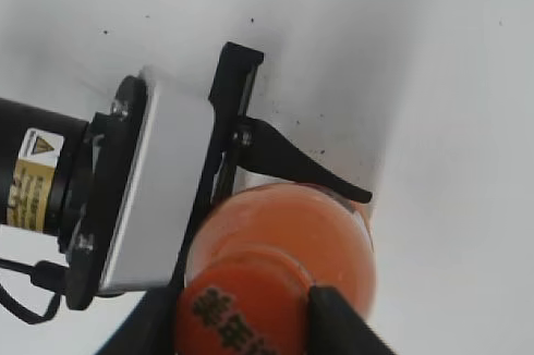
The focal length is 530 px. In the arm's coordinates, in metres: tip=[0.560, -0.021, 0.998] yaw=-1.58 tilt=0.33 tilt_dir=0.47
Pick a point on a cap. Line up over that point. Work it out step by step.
Cap: at (241, 335)
Where the gripper would land: (243, 328)
Error right in the picture ≈ 0.001 m
Error up in the picture ≈ 0.003 m
Picture right, in the arm's axes = (cos(yaw), sin(yaw)) = (cos(-1.58), sin(-1.58)) = (-0.009, -1.000)
Picture up, in the arm's axes = (-sin(yaw), cos(yaw)) = (1.000, -0.009)
Move = error right * picture right + error up * picture up = 0.001 * (-0.009, -1.000) + 0.003 * (1.000, -0.009) = (0.003, -0.001) m
New position = tip + move = (0.560, -0.021) + (0.003, -0.001) = (0.563, -0.022) m
Distance to move = sqrt(0.003^2 + (-0.001)^2) = 0.003 m
Already lined up (within 0.02 m)? 0.003 < 0.02, so yes
